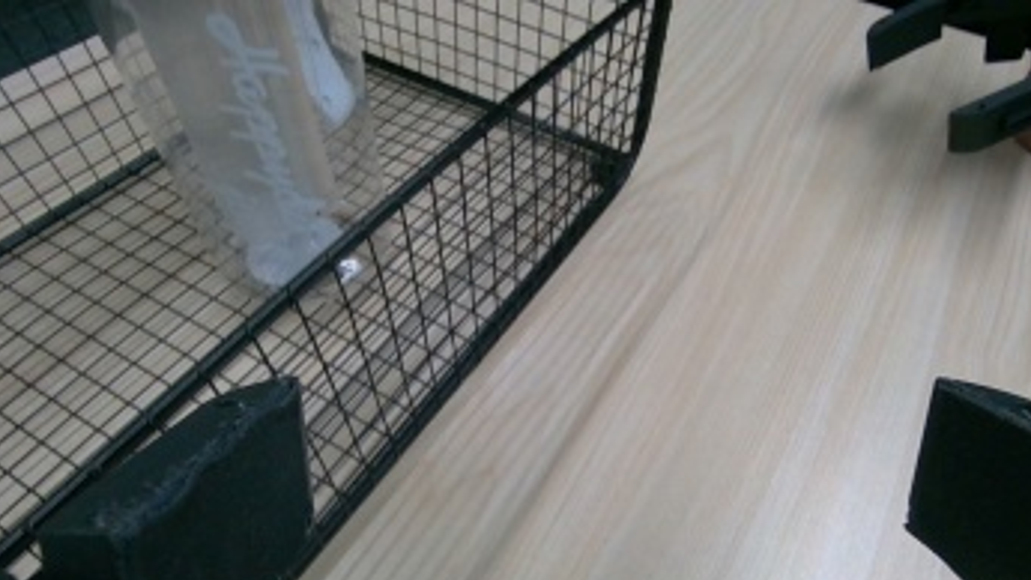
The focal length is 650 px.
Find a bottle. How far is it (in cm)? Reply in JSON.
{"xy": [243, 67], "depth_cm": 18.1}
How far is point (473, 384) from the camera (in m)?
0.26
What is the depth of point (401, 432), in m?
0.24
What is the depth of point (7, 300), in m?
0.27
